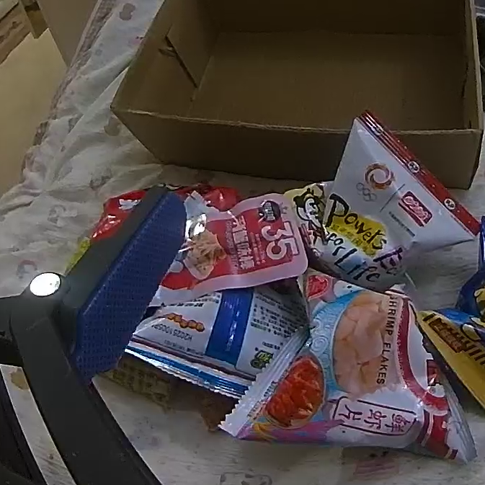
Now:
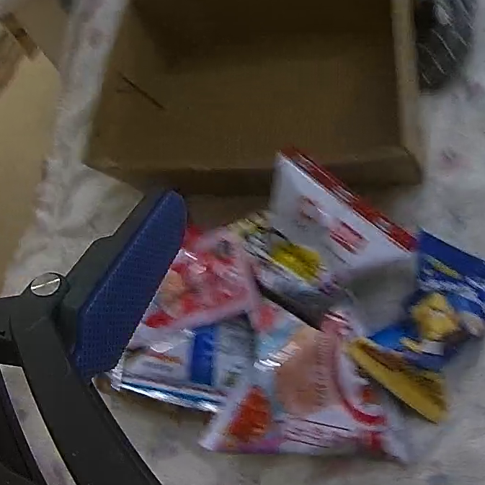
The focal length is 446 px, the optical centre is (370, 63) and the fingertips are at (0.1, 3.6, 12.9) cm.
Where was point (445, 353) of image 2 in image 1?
out of view
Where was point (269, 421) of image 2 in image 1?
[319, 401]
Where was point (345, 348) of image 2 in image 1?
[414, 318]
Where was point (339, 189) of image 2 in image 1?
[410, 160]
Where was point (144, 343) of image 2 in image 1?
[162, 304]
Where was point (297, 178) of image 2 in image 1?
[369, 142]
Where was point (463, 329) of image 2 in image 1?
out of view
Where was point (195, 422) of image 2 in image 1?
[195, 411]
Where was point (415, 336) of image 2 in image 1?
[482, 316]
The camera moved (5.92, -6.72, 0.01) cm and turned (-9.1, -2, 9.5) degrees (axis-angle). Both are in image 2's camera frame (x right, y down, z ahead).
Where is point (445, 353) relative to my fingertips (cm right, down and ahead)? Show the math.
Match in image 1: out of view, so can't triangulate
Depth: about 20.8 cm
Right of the camera: about 4.2 cm
Down from the camera: about 16.2 cm
From the fingertips = (right, down, depth) - fingertips = (4.2, 16.2, 20.8) - (0.1, 3.6, 12.9) = (4.1, 12.6, 7.9) cm
Is that point where the fingertips would close? no
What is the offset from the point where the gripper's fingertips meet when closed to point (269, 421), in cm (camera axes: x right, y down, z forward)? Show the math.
Match in image 1: (319, 401)
Lens distortion: too large to triangulate
Depth: about 17.6 cm
Right of the camera: about -5.4 cm
Down from the camera: about 19.2 cm
From the fingertips = (right, down, depth) - fingertips = (-5.4, 19.2, 17.6) - (0.1, 3.6, 12.9) = (-5.5, 15.6, 4.7) cm
Is that point where the fingertips would close? no
